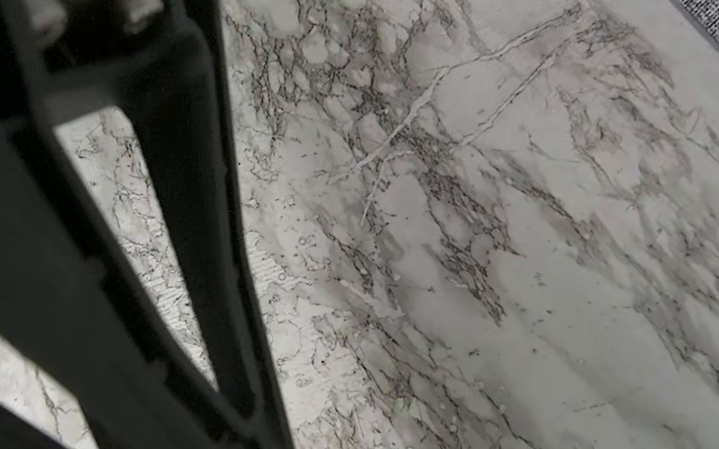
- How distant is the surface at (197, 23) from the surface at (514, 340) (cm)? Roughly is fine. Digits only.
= 37
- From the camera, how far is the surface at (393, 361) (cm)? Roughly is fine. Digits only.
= 39
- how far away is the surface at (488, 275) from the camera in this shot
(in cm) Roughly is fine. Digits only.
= 44
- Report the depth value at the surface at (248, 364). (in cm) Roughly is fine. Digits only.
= 9
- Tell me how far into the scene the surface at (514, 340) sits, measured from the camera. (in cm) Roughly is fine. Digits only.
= 42
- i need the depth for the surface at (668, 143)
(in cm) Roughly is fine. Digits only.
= 54
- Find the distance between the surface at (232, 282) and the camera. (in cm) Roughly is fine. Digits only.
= 9
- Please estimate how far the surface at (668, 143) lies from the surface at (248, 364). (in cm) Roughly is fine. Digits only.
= 52
